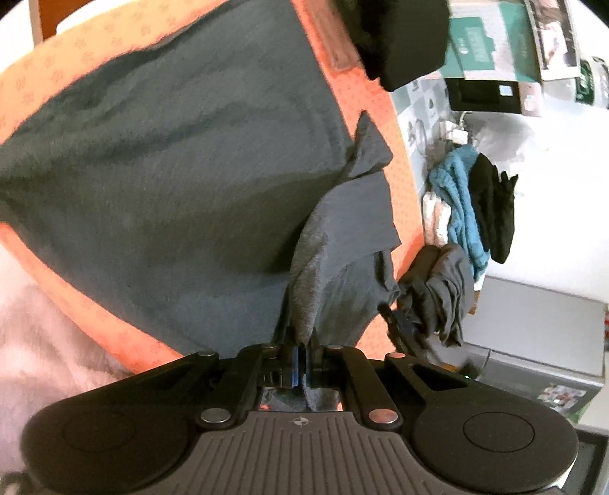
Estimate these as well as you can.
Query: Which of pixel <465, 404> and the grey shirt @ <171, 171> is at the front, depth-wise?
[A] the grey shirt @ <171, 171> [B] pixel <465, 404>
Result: [B]
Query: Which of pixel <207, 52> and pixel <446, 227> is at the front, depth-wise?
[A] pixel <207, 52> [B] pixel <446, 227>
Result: [A]
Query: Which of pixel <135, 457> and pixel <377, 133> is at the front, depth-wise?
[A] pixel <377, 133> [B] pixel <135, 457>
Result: [B]
